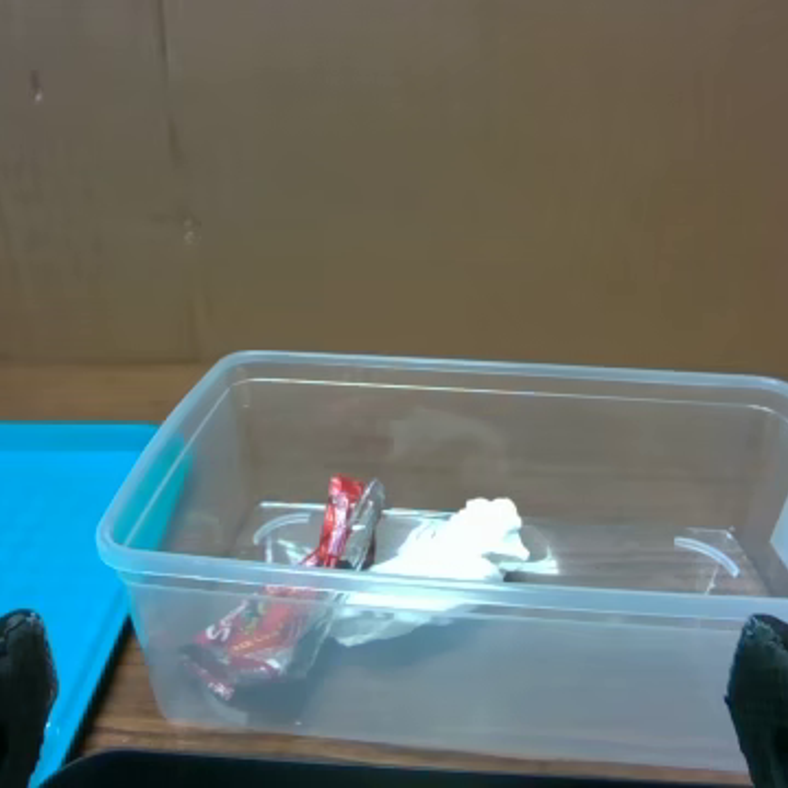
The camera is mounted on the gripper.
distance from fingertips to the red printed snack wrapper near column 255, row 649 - 0.194 m
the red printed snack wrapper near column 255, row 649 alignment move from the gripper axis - left: 0.052 m, down: 0.131 m
